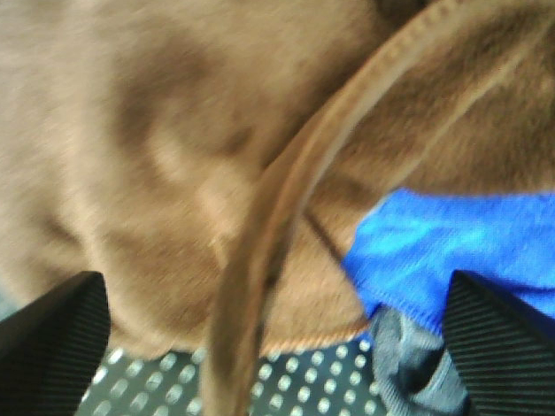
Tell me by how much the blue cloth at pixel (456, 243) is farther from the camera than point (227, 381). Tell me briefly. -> By about 5.2 cm.
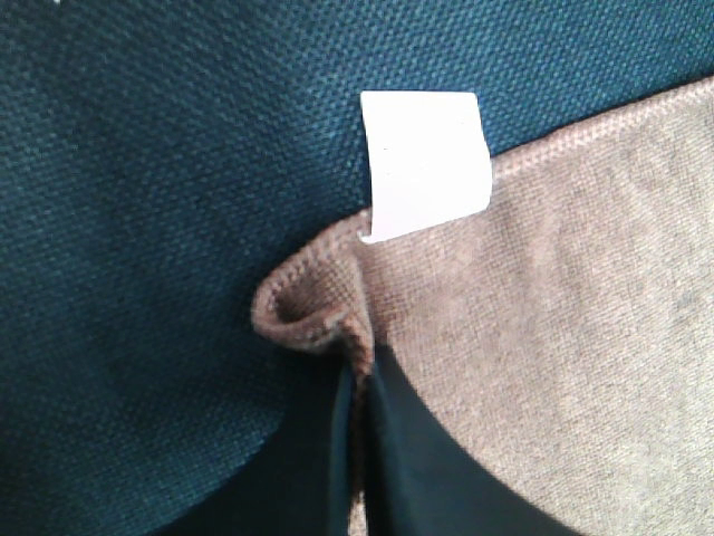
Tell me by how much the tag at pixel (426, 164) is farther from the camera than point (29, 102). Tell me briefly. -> By about 2.3 cm.
